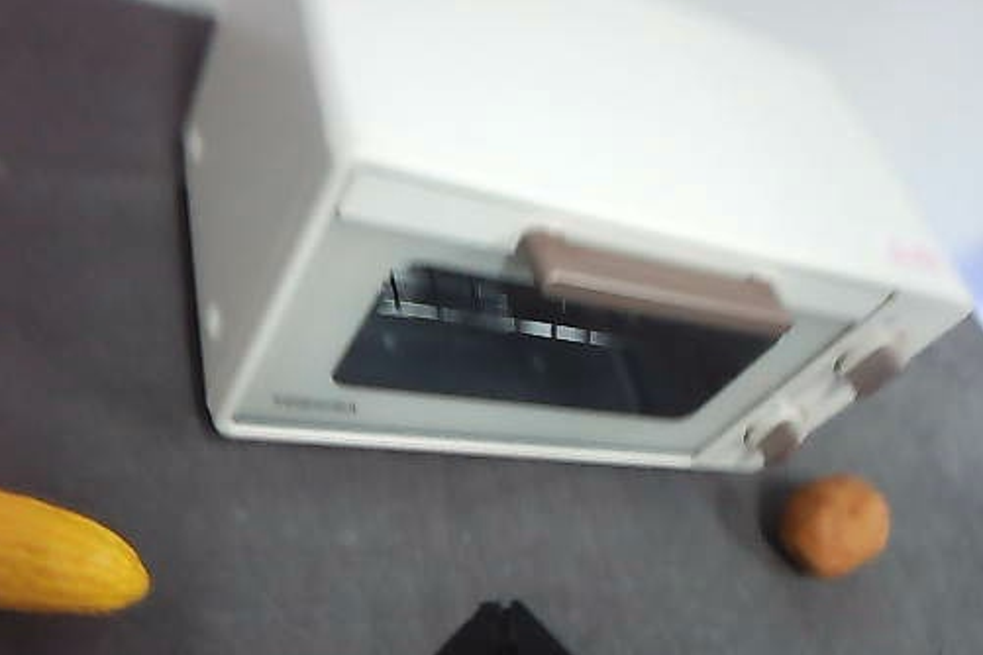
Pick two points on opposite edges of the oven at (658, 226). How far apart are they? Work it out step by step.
True size ≈ 39.3 cm
Edge pixels: (190, 198), (932, 243)
Apparent size = √((932 − 190)² + (243 − 198)²) = 743 px
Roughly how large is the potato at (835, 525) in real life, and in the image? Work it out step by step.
True size ≈ 6.2 cm
Edge pixels: (806, 485), (865, 564)
Apparent size = √((865 − 806)² + (564 − 485)²) = 99 px
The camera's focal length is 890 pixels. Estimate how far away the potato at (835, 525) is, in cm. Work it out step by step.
Depth = focal length × true size ÷ apparent size = 890 × 6.2 ÷ 99 = 55.7 cm
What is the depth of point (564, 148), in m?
0.36
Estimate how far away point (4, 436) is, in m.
0.40
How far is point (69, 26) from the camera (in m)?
0.57
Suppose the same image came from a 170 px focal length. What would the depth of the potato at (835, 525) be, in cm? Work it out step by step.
Depth = focal length × true size ÷ apparent size = 170 × 6.2 ÷ 99 = 10.6 cm
